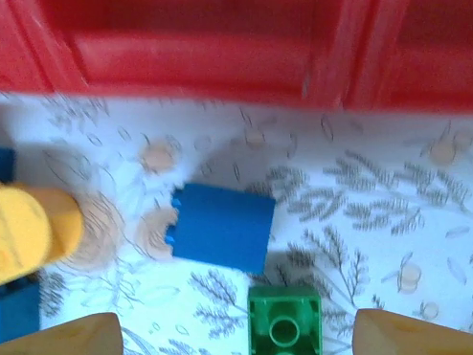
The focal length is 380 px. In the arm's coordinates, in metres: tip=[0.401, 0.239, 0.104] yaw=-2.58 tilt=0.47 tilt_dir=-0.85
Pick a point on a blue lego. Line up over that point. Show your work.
Blue lego: at (223, 228)
Going straight down, the gripper lands at: (248, 276)
Error right in the image ≈ -0.010 m
Error up in the image ≈ 0.020 m
Image right, in the arm's axes = (cos(yaw), sin(yaw)) = (cos(-2.58), sin(-2.58)) = (-0.846, -0.533)
Image up, in the arm's axes = (-sin(yaw), cos(yaw)) = (0.533, -0.846)
Move = error right × image right + error up × image up = -0.010 × (-0.846, -0.533) + 0.020 × (0.533, -0.846) = (0.019, -0.012) m
New position = tip + move = (0.401, 0.239) + (0.019, -0.012) = (0.420, 0.227) m
Distance to move = √(0.019² + (-0.012)²) = 0.022 m
Lined up before the move (within 0.02 m)? 0.022 ≥ 0.02, so no
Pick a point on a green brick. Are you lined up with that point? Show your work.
Green brick: at (284, 328)
Going straight down, the gripper lands at: (248, 276)
Error right in the image ≈ 0.015 m
Error up in the image ≈ -0.025 m
Image right, in the arm's axes = (cos(yaw), sin(yaw)) = (cos(-2.58), sin(-2.58)) = (-0.846, -0.533)
Image up, in the arm's axes = (-sin(yaw), cos(yaw)) = (0.533, -0.846)
Move = error right × image right + error up × image up = 0.015 × (-0.846, -0.533) + (-0.025) × (0.533, -0.846) = (-0.026, 0.013) m
New position = tip + move = (0.401, 0.239) + (-0.026, 0.013) = (0.375, 0.252) m
Distance to move = √((-0.026)² + 0.013²) = 0.029 m
Lined up (within 0.02 m)? 0.029 ≥ 0.02, so no
